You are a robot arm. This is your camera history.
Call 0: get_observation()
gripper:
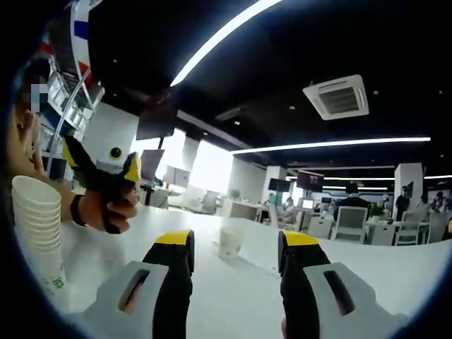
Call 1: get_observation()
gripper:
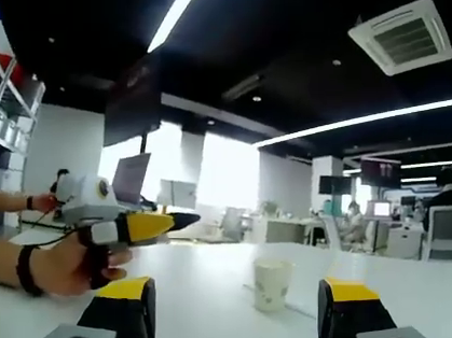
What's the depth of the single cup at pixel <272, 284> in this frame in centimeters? 31
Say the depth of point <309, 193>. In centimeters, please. 693
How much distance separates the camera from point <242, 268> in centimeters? 59
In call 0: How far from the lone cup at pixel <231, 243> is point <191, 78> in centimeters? 326
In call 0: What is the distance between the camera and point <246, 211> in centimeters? 437
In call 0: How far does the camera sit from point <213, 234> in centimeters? 56
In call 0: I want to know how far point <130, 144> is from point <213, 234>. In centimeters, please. 459
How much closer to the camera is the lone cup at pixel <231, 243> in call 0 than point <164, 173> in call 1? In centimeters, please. 455
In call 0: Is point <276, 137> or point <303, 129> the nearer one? point <303, 129>
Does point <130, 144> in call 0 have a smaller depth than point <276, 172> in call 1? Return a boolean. true
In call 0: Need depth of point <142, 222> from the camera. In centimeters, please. 44
